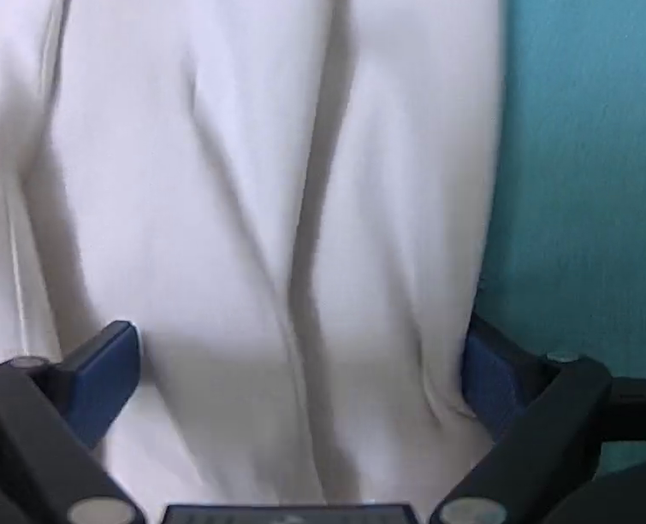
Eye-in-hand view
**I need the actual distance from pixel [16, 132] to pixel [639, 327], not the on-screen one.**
17.9 cm

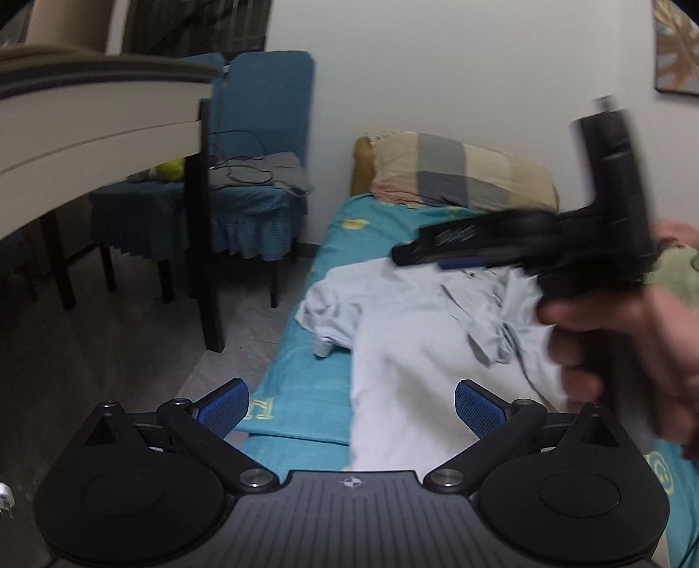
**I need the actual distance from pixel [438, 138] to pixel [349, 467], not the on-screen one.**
110.4 cm

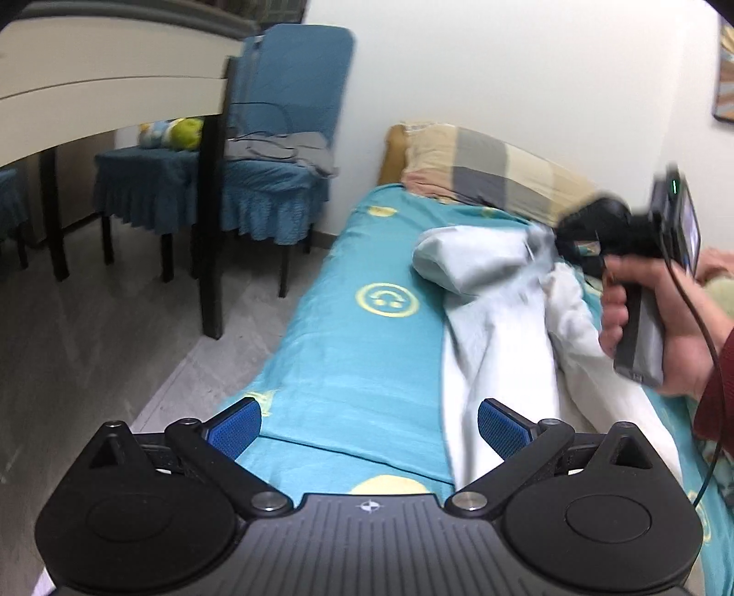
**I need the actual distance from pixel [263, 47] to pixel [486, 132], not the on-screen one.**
90.0 cm

